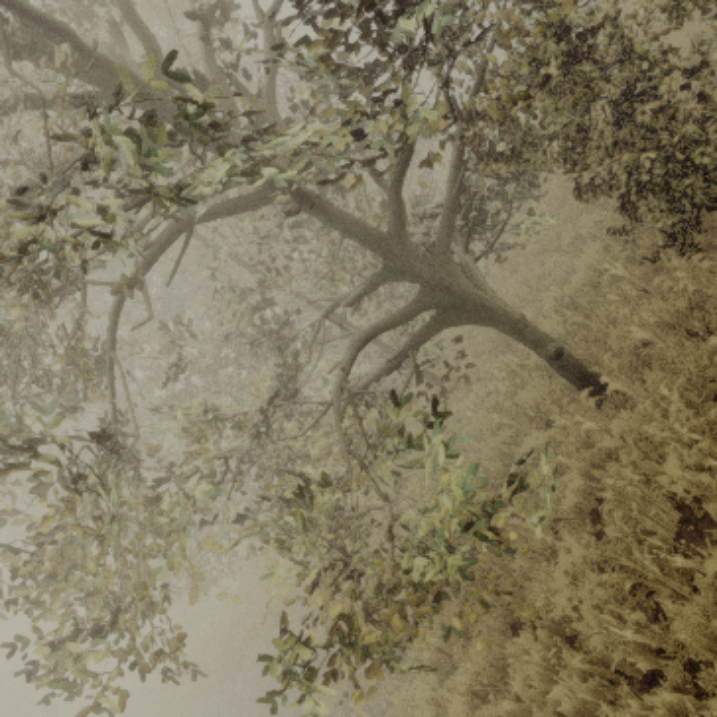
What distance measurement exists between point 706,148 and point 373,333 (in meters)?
3.39

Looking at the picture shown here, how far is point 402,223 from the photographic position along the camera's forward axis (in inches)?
249

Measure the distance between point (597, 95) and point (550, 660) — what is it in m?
4.98

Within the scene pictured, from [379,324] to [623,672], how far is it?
3621 millimetres

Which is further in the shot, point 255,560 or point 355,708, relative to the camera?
point 255,560

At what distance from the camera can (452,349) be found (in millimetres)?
11479

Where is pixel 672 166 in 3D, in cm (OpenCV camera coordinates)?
(275, -168, 551)

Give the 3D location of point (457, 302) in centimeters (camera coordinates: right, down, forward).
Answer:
(104, -58, 656)

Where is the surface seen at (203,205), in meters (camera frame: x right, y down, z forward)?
(-0.95, -0.94, 3.89)

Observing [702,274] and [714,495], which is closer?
[714,495]

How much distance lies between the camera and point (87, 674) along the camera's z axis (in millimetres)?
4414

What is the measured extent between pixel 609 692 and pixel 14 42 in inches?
275

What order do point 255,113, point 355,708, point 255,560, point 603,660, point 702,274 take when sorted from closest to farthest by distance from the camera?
1. point 255,113
2. point 603,660
3. point 702,274
4. point 355,708
5. point 255,560

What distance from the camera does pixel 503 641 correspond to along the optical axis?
19.7 ft

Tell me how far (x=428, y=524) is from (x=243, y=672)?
13.5 metres

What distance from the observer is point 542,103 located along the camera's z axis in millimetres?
5056

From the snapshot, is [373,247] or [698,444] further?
[373,247]

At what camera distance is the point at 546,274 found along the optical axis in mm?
10533

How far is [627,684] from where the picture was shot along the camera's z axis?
15.7 feet

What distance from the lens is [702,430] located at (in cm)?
455

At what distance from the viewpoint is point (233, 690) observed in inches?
602

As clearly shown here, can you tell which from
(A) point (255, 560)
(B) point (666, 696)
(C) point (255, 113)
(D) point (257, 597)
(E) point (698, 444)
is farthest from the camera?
(A) point (255, 560)

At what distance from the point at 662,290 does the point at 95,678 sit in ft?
21.1
